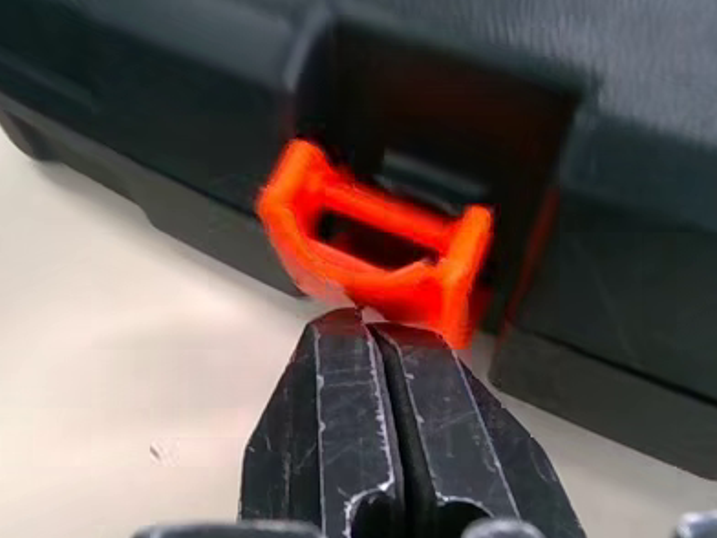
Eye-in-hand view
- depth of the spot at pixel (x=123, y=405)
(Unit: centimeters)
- About 14.0 centimetres.
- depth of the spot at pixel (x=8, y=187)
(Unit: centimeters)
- About 17.6 centimetres.
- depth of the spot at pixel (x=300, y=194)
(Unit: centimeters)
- About 10.0 centimetres.
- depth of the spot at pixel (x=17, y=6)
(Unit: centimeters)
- About 11.9 centimetres.
